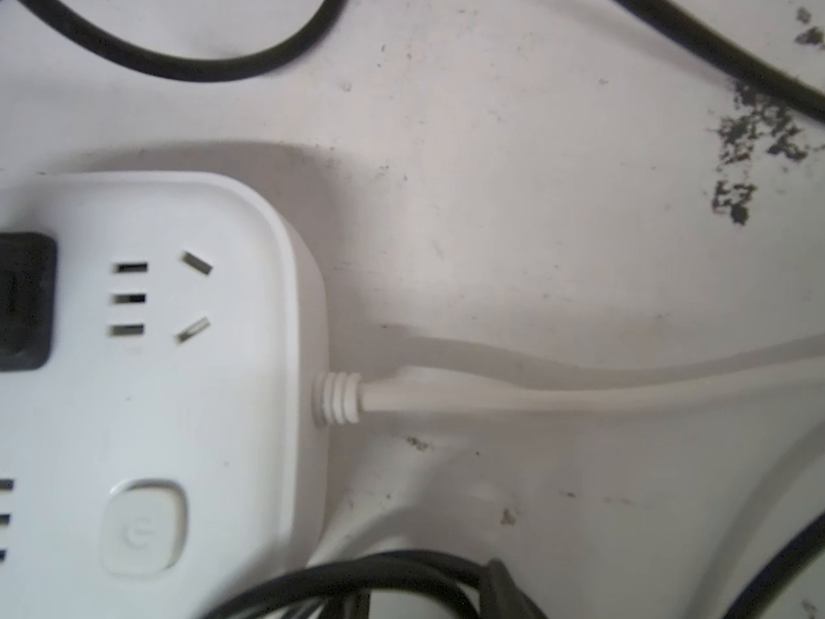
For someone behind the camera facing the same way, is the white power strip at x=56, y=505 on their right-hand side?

No

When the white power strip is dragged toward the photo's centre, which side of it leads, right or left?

Right

